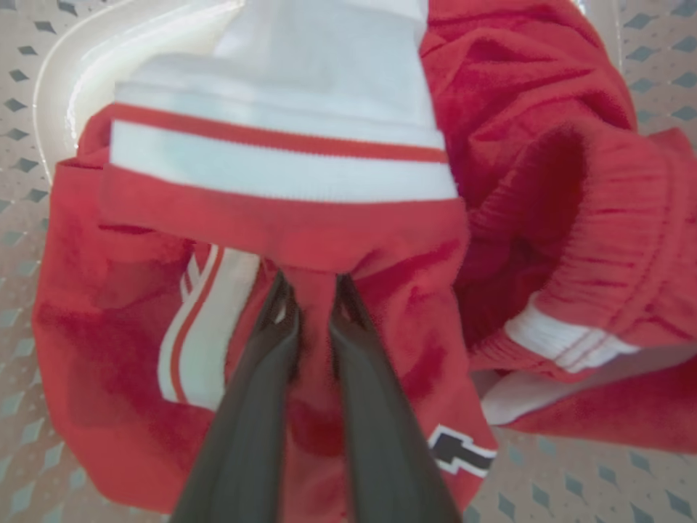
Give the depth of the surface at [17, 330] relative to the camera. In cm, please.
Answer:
11.5
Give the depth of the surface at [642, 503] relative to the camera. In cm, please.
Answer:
11.0
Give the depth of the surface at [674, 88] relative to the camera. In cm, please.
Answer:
12.5
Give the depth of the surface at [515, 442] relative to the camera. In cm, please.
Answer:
13.5
